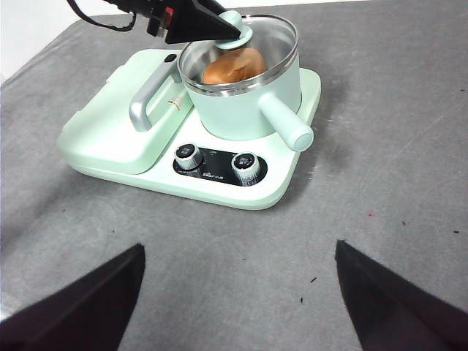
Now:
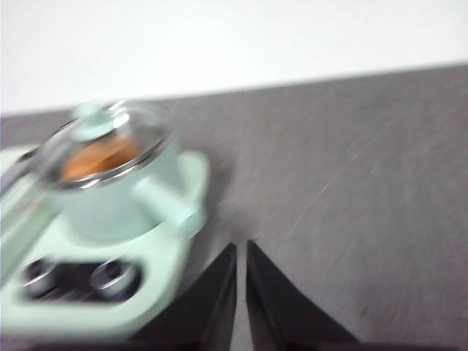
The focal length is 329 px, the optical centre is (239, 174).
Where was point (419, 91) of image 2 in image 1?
out of view
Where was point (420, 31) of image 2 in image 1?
out of view
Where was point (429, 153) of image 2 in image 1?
out of view
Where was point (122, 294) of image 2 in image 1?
[250, 180]
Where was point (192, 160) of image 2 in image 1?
[309, 78]
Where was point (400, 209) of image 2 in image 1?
out of view
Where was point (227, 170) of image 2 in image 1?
[340, 87]
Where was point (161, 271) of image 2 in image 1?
[279, 169]
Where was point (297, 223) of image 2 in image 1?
[403, 148]
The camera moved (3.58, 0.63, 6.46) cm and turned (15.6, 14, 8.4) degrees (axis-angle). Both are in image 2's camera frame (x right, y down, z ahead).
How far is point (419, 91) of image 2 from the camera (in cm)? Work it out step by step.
Match in image 1: out of view, so can't triangulate
Depth by eye ≈ 62.9 cm
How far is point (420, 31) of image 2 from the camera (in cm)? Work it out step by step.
Match in image 1: out of view, so can't triangulate
Depth by eye ≈ 64.7 cm
